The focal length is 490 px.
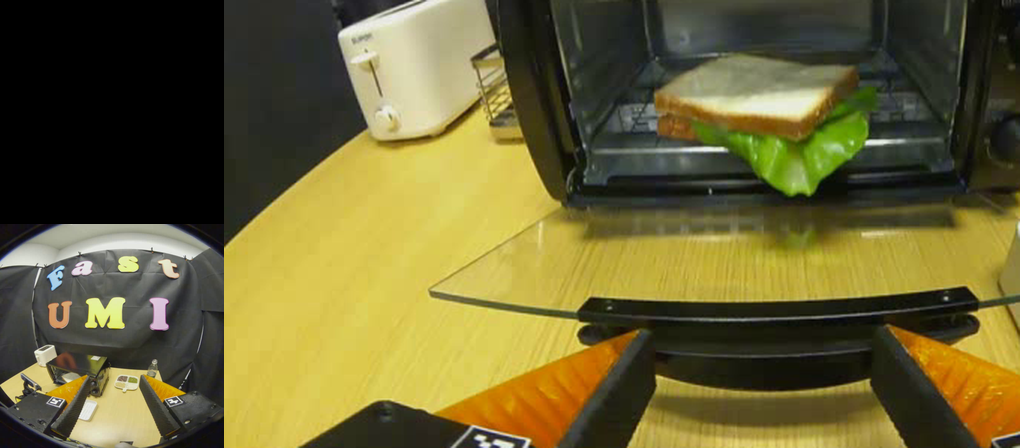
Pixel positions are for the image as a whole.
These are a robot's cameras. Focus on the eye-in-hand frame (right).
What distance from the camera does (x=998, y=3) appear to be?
0.506 feet

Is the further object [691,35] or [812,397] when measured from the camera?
[691,35]

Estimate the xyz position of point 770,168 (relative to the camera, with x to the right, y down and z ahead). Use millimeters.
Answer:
(73, -31, 226)

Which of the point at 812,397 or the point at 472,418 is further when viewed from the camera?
the point at 812,397

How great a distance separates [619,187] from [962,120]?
0.21m

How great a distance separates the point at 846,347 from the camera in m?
0.14

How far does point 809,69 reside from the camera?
264mm

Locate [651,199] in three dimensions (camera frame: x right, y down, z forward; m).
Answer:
(0.019, -0.017, 0.298)

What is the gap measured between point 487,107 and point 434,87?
3.15 inches

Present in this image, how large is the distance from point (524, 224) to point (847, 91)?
24.2 cm

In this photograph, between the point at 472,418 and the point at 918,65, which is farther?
the point at 918,65

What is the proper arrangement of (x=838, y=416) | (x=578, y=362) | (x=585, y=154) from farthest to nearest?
(x=585, y=154), (x=838, y=416), (x=578, y=362)

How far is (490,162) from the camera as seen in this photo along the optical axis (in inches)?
16.92

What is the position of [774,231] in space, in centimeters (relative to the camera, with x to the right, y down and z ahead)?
(9.3, 0.7, 28.5)

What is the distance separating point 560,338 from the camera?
25.4 centimetres

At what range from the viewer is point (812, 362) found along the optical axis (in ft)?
0.45

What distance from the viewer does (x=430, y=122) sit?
0.48 metres

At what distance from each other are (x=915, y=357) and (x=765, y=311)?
5.2 cm

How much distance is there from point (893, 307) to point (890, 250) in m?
0.13

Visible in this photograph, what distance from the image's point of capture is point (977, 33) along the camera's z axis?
0.17m

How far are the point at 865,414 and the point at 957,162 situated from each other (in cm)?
17.8

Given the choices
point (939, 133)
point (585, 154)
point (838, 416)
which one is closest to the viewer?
point (838, 416)

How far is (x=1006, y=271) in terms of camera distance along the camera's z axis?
0.19 m
